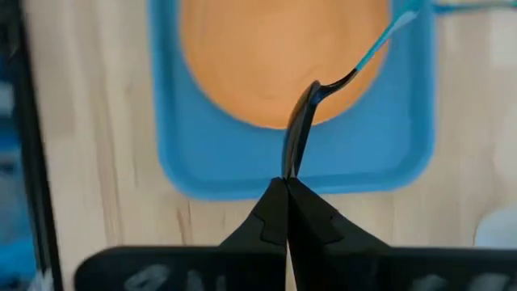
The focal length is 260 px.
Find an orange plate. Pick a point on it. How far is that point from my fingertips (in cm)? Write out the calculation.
Where the fingertips would meet: pixel (282, 190), depth ≈ 10.9 cm
Orange plate: pixel (264, 45), depth ≈ 33.4 cm
Ahead = object depth - fingertip depth = 33.4 - 10.9 = 22.5 cm
Right of the fingertips ≈ -0.1 cm
Down from the fingertips ≈ -14.6 cm
Straight-line distance = sqrt(ahead^2 + right^2 + down^2) = sqrt(22.5^2 + (-0.1)^2 + (-14.6)^2) = 26.8 cm
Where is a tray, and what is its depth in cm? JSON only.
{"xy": [368, 150], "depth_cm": 35.2}
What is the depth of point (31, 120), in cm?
34.7
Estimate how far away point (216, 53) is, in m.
0.326
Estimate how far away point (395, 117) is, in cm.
34.9
